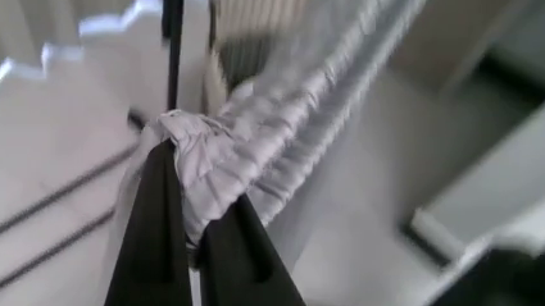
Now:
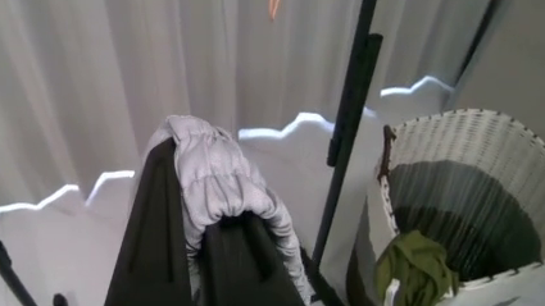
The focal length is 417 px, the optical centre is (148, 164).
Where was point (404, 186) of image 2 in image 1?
[235, 59]
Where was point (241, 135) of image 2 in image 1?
[83, 29]
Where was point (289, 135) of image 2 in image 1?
[130, 23]
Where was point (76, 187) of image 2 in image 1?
out of view
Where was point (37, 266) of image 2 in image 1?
out of view
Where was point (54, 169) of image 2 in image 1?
out of view
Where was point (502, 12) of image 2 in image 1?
out of view
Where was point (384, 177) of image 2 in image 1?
[212, 47]
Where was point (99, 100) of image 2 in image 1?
out of view
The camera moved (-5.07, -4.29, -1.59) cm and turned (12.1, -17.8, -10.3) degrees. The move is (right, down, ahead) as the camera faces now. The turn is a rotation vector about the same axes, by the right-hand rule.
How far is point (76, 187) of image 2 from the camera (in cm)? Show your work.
In image 1: out of view, so can't triangulate
Estimated depth ≈ 152.1 cm
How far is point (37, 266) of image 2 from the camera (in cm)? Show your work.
In image 1: out of view, so can't triangulate
Estimated depth ≈ 135.5 cm
